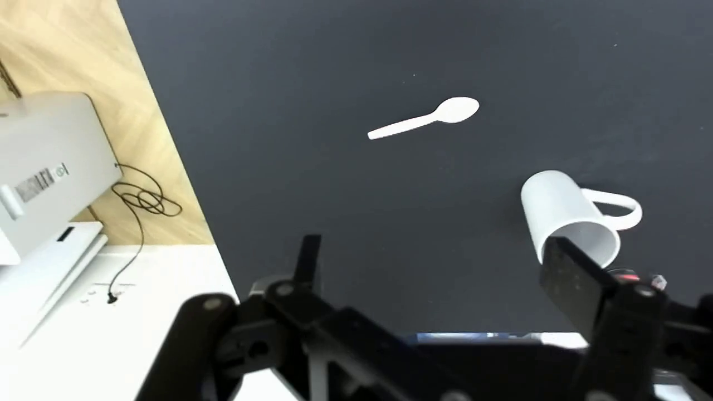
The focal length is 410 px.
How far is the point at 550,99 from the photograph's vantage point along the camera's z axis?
0.50 metres

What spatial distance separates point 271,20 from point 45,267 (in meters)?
1.58

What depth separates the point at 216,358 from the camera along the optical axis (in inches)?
3.71

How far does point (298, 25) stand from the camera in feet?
1.61

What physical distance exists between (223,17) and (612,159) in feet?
1.72

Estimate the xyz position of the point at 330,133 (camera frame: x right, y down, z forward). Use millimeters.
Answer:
(-39, -95, 562)

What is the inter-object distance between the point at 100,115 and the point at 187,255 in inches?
24.50

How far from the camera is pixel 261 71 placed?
20.76 inches

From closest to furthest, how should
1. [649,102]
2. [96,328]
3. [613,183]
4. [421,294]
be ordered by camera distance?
[649,102] < [613,183] < [421,294] < [96,328]

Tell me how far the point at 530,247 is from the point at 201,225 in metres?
1.40

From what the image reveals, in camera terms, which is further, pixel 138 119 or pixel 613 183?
pixel 138 119

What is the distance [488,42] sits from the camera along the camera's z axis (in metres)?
0.47

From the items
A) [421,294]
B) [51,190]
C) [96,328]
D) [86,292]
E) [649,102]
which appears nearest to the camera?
[649,102]

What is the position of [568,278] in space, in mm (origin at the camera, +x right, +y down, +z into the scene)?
(72, 26, 140)

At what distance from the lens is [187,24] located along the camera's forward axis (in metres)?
0.51

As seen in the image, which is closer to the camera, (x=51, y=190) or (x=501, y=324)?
(x=501, y=324)

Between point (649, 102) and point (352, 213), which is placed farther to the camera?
point (352, 213)

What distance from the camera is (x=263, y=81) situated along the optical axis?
1.751ft

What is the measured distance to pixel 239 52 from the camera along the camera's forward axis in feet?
1.70

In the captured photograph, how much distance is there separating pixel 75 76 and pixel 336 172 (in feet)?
4.25

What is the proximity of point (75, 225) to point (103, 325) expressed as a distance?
1.859 feet

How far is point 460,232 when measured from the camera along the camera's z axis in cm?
62.5

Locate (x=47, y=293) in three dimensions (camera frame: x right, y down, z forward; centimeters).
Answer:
(-110.2, 32.2, 145.0)
